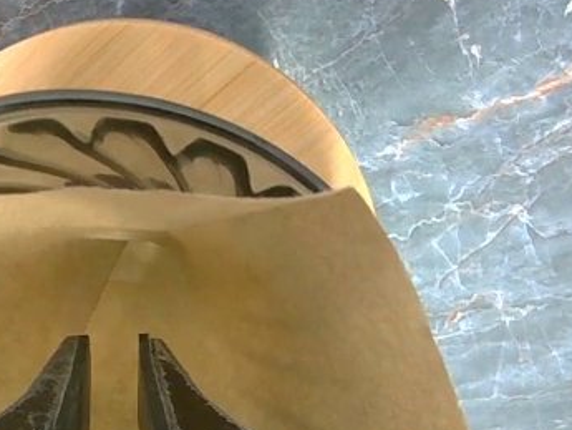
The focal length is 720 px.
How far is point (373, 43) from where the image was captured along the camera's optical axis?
29.8cm

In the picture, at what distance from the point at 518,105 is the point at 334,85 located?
0.238ft

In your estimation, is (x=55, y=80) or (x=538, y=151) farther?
(x=538, y=151)

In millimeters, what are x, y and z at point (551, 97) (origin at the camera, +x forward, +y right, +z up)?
(313, 100, 45)

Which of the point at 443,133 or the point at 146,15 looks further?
the point at 443,133

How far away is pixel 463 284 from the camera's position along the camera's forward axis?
1.106 ft

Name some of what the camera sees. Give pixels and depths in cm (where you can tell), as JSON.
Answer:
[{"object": "ribbed glass dripper", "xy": [85, 151]}, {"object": "wooden collar", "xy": [201, 60], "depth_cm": 15.2}]

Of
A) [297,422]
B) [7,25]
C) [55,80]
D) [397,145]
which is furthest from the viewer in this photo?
[397,145]

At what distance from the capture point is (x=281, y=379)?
0.112 meters

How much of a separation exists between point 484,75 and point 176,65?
0.608 ft

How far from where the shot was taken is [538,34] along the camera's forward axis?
304 mm

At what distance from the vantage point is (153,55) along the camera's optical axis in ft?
0.494

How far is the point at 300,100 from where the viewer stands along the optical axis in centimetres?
15.8

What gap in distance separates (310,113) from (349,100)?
0.489 ft

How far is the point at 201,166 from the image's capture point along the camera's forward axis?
4.19 inches

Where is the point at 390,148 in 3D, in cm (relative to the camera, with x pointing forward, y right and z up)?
(31.3, 4.0, 2.7)

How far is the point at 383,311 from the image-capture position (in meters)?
0.092

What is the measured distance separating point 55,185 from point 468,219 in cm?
24.4
